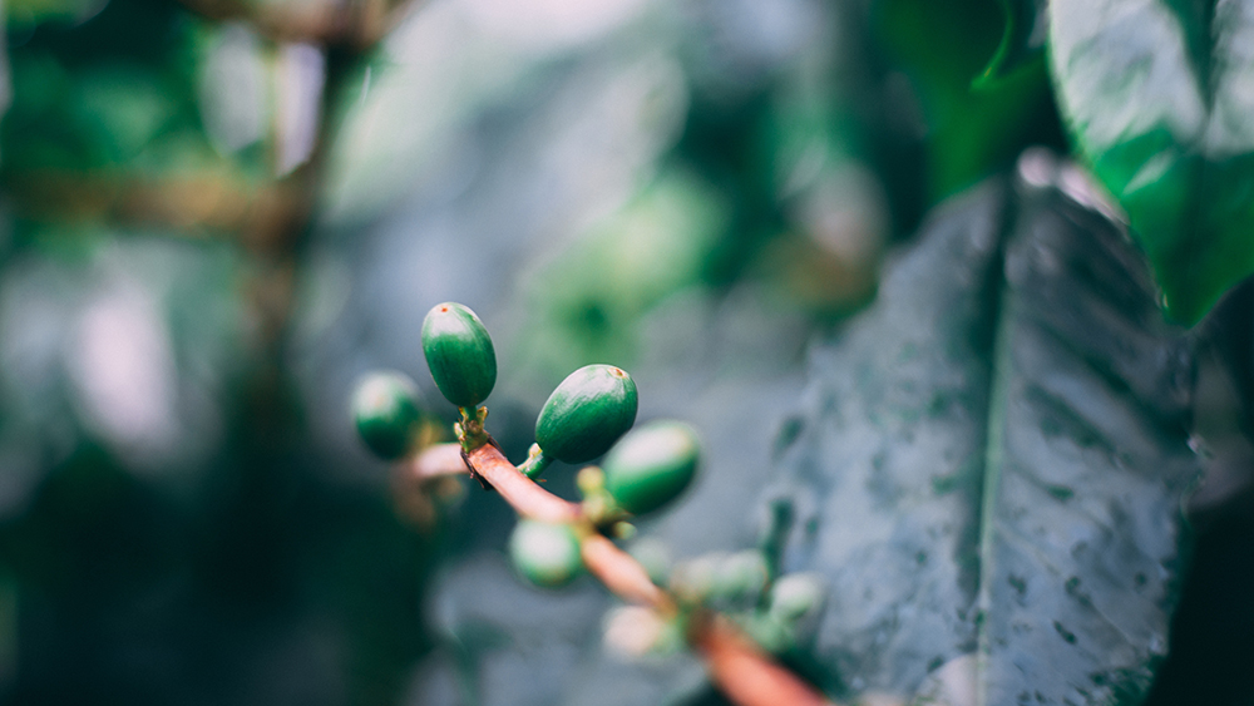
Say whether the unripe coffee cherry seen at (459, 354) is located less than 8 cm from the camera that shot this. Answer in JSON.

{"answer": false}

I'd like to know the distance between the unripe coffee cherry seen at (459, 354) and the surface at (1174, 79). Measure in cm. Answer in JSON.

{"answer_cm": 11.4}

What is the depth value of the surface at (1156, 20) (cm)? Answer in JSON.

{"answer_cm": 12.2}

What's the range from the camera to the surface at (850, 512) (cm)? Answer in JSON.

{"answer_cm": 15.1}

